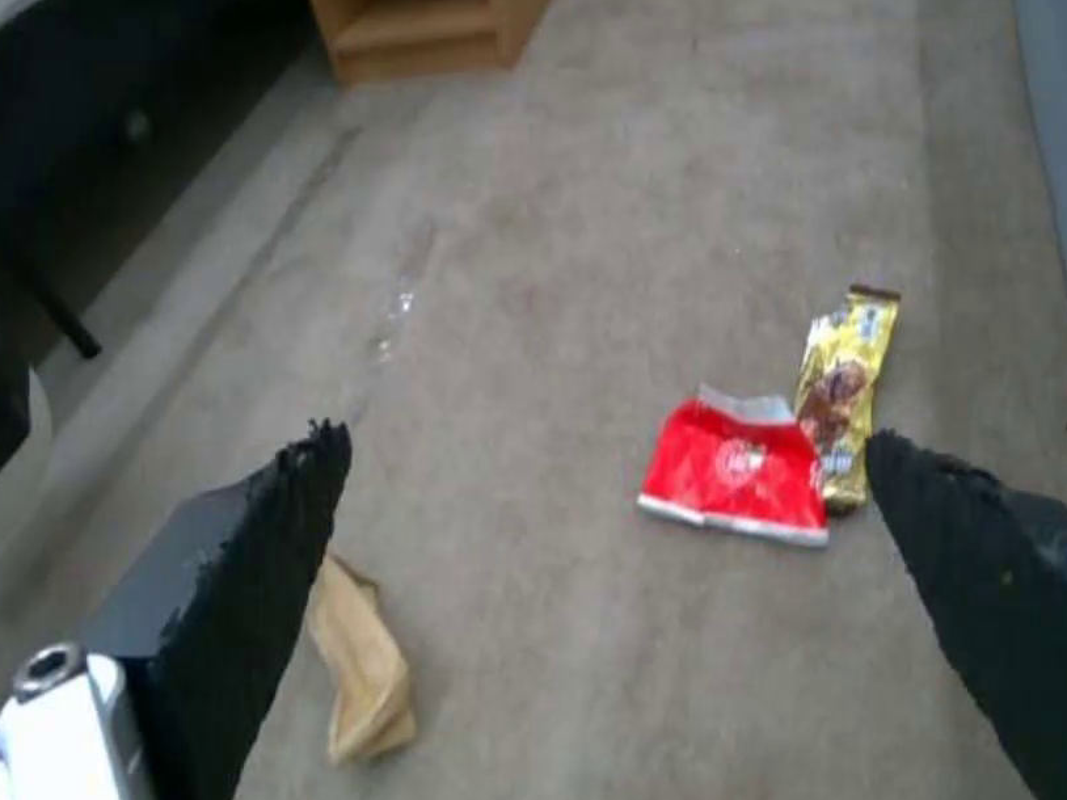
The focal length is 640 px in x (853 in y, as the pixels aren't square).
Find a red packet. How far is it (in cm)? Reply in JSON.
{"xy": [736, 466], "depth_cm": 57.9}
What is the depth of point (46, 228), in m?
1.248
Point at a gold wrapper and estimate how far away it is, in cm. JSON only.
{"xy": [848, 341], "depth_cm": 63.3}
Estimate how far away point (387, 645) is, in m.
0.515
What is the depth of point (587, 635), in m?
0.559
